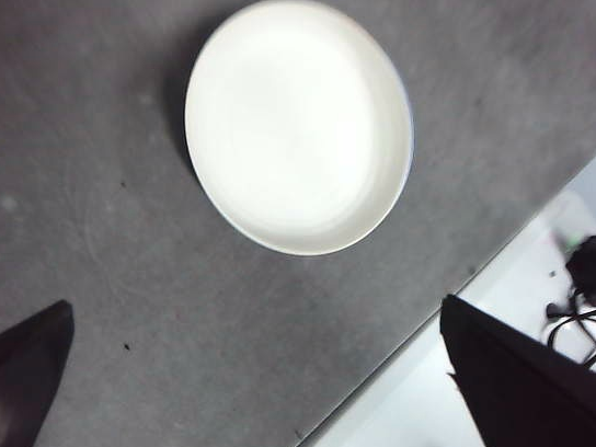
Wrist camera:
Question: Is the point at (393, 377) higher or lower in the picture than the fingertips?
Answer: In the picture, the point at (393, 377) appears lower than the fingertips.

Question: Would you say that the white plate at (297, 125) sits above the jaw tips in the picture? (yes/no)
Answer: Yes.

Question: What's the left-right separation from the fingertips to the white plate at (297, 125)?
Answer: Something like 1.2 inches right.

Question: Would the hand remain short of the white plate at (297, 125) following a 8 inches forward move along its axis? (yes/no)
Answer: Yes

